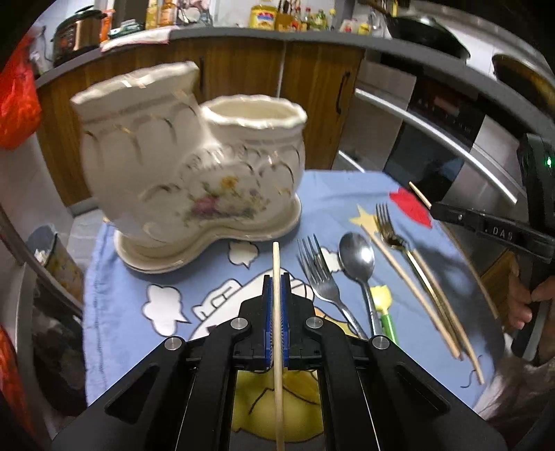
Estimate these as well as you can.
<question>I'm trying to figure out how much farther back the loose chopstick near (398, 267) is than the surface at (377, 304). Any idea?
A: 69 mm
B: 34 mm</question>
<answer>B</answer>
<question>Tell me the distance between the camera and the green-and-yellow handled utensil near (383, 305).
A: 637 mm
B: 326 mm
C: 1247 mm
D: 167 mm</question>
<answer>D</answer>
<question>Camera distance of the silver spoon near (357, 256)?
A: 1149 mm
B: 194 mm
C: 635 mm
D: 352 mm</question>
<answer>B</answer>
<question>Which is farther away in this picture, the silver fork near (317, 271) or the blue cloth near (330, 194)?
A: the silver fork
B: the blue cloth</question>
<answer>B</answer>
